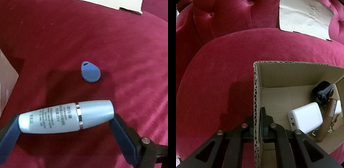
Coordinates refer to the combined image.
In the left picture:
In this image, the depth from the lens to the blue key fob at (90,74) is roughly 0.174 m.
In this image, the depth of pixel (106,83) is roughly 0.175 m.
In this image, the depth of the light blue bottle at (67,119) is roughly 0.099 m.
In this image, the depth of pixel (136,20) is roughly 0.247 m.
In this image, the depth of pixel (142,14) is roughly 0.266 m.
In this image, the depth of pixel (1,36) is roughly 0.191 m.
